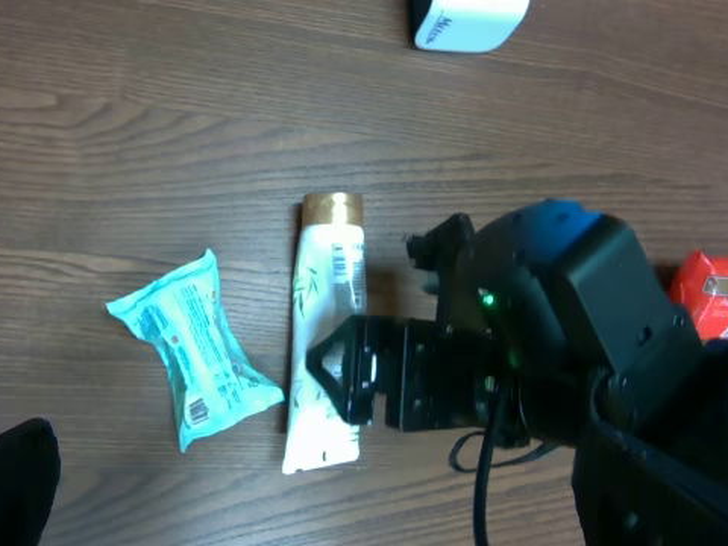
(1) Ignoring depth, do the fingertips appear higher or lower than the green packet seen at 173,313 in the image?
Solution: Lower.
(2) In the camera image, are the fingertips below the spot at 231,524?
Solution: No.
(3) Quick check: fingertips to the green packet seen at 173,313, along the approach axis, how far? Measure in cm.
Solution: 23.2 centimeters.
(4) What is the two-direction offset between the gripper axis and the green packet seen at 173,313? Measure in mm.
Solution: Left: 95 millimeters, down: 107 millimeters.
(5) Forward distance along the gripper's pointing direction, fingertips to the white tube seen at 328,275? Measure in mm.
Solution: 258 millimeters.
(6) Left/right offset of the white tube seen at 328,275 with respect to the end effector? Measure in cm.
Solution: Right: 1.5 centimeters.
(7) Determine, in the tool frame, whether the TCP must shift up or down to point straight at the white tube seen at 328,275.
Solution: Down.
